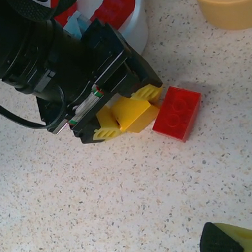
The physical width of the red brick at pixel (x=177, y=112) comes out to 3.5 centimetres.
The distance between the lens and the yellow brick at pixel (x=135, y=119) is 25.6 centimetres.
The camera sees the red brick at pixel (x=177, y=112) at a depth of 24.5 centimetres.
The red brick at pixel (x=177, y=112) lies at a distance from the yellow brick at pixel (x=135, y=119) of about 4.1 centimetres.
